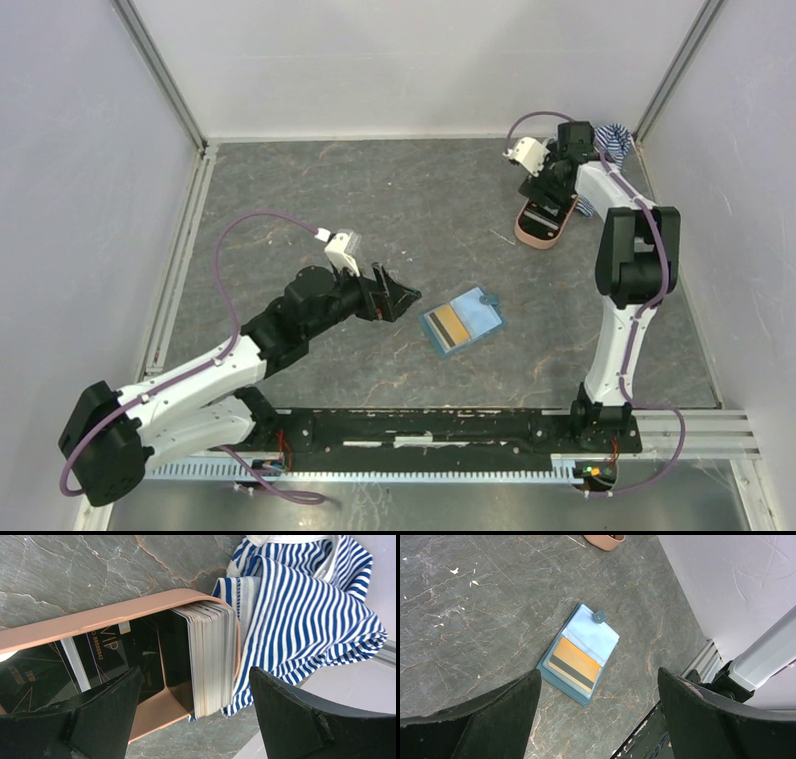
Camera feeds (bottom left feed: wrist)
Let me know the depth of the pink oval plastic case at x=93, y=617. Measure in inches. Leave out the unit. 4.9
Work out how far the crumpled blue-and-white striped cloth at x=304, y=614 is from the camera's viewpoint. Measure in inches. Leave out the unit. 8.1
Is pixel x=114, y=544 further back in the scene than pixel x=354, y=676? no
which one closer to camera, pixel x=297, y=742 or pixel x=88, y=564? pixel x=297, y=742
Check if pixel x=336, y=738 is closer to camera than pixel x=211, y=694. yes
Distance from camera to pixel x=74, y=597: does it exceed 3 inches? yes
